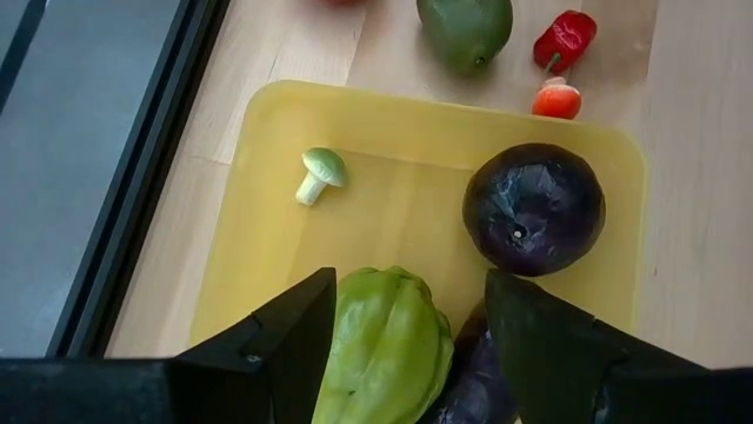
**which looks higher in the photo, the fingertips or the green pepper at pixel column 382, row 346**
the fingertips

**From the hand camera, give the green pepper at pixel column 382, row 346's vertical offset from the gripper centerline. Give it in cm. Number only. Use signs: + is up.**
-5.7

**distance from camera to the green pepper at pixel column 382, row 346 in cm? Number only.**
16.9

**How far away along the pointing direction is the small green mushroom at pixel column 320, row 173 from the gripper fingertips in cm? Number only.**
12.5

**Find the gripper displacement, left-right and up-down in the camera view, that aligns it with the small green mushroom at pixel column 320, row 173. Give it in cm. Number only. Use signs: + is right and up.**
[-4.6, 0.2]

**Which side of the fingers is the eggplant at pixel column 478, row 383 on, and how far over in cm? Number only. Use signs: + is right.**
3.7

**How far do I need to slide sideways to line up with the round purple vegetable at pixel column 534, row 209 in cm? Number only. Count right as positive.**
6.2

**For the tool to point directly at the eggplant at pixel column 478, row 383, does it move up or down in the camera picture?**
down

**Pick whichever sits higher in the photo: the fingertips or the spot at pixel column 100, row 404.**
the fingertips

